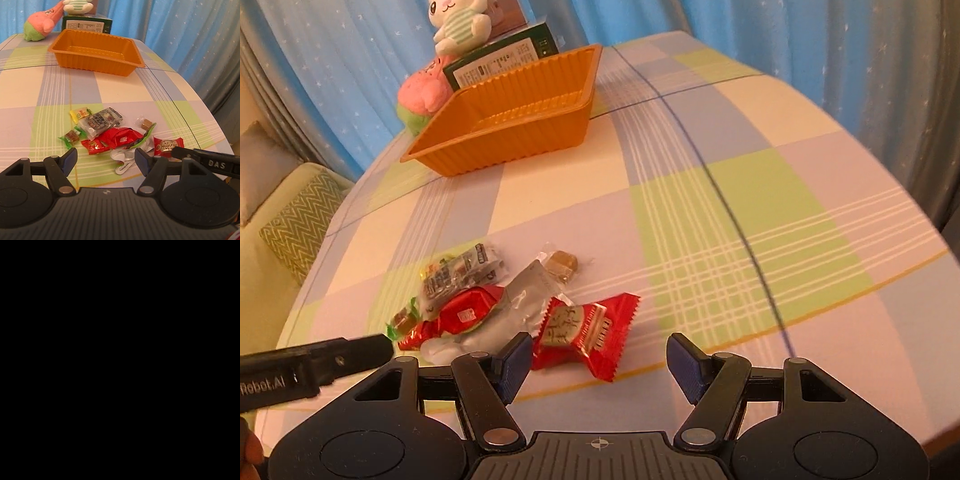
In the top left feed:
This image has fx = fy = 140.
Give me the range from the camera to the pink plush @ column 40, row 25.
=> 39.7cm
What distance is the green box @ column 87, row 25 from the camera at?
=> 44.1cm
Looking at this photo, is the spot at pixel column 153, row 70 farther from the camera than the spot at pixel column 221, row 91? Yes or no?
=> no
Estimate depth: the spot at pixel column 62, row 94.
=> 29.3cm
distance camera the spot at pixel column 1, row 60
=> 31.5cm
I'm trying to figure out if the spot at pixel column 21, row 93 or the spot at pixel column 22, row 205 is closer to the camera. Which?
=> the spot at pixel column 22, row 205
